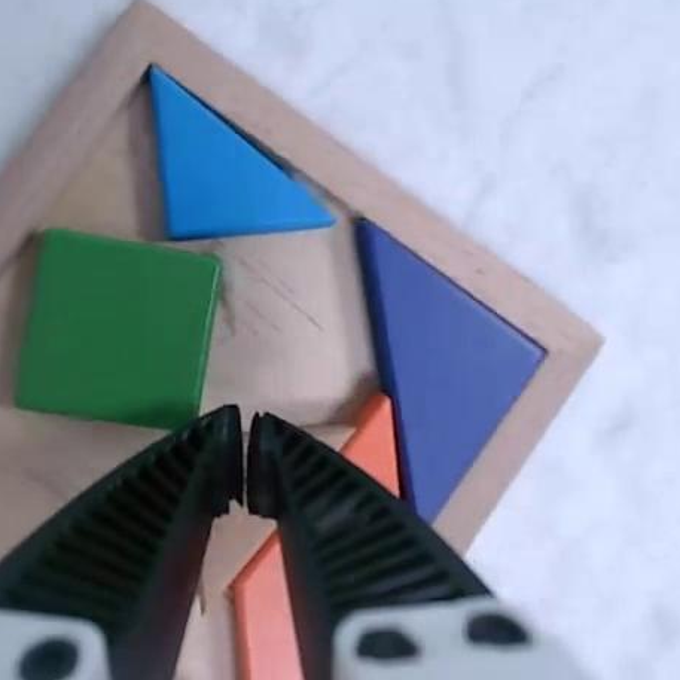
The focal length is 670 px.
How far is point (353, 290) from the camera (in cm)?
14.8
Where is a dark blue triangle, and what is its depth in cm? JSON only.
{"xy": [456, 365], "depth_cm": 14.4}
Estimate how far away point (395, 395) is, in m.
0.143
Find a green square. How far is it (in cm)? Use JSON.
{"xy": [115, 350], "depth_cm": 13.7}
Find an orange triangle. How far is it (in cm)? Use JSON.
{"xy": [267, 650], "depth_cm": 14.2}
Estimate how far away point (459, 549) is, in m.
0.142
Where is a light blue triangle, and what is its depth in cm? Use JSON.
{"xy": [223, 191], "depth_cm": 14.0}
